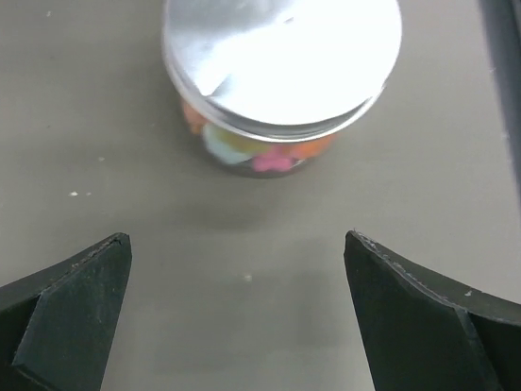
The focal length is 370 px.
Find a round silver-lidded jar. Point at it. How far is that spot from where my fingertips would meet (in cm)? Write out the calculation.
Where the fingertips would meet: at (236, 242), depth ≈ 14.9 cm
Round silver-lidded jar: at (280, 55), depth ≈ 12.2 cm
Ahead = object depth - fingertip depth = 12.2 - 14.9 = -2.7 cm
Right of the fingertips ≈ 1.4 cm
Down from the fingertips ≈ -6.5 cm
Straight-line distance = √(ahead² + right² + down²) = √((-2.7)² + 1.4² + (-6.5)²) = 7.2 cm
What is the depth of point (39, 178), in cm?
17.7
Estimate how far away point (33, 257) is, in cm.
17.0
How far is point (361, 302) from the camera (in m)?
0.131
